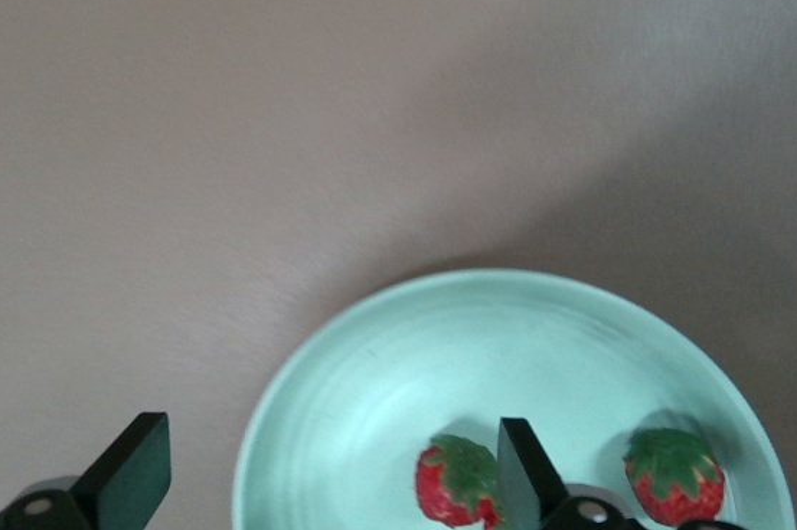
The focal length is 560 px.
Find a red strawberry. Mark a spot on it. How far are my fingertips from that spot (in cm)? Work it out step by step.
Where the fingertips would meet: at (335, 449), depth ≈ 16.4 cm
Red strawberry: at (675, 475), depth ≈ 18.6 cm
Forward = object depth - fingertip depth = 18.6 - 16.4 = 2.2 cm
Right of the fingertips ≈ 11.3 cm
Down from the fingertips ≈ 1.8 cm
Total distance = √(forward² + right² + down²) = √(2.2² + 11.3² + 1.8²) = 11.7 cm
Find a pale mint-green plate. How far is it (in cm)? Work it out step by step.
Pixel: (463, 350)
Edges: (250, 426), (757, 419)
Size in pixels = √((757 - 250)² + (426 - 419)²) = 507 px
Physical size ≈ 17.8 cm
Distance = focal length × physical size / size in pixels = 560 × 17.8 / 507 = 19.7 cm
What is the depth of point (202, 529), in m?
0.247
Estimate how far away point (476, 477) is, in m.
0.198
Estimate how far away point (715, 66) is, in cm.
20.3
